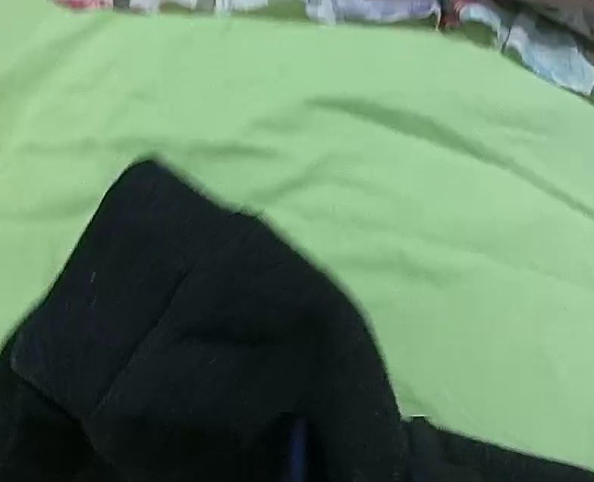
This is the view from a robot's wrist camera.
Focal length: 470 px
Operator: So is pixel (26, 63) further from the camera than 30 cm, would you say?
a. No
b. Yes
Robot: a
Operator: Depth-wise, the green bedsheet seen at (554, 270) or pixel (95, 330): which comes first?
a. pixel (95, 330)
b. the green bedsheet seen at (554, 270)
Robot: a
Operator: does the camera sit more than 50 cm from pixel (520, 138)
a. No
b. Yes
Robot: a
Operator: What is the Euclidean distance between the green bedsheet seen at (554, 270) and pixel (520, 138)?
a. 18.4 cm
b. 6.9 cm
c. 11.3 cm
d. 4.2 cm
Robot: b
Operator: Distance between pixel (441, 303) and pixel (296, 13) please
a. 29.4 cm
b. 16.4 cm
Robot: b
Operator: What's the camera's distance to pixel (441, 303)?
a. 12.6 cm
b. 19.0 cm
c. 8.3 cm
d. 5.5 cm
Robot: b
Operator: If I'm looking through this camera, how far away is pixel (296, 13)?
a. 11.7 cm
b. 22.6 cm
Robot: b
